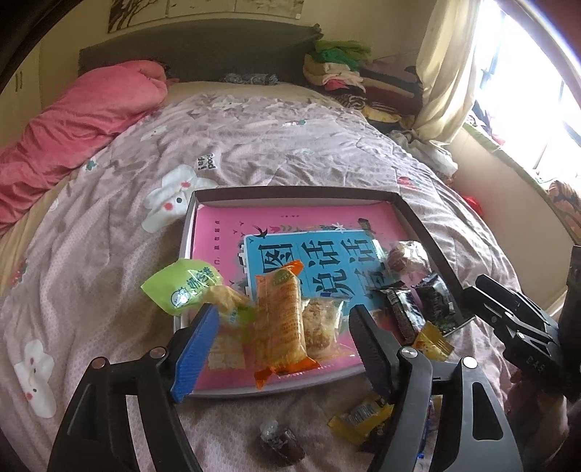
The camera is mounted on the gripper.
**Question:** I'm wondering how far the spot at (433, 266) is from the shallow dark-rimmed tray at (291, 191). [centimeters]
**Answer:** ~21.7 cm

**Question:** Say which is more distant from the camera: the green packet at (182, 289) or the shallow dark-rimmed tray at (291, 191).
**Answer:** the shallow dark-rimmed tray

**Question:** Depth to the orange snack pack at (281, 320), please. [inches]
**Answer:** ~5.7 in

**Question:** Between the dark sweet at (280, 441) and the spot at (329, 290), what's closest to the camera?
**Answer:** the dark sweet at (280, 441)

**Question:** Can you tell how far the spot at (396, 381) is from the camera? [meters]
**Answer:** ~0.062 m

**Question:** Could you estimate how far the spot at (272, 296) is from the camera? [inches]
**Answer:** ~6.5 in

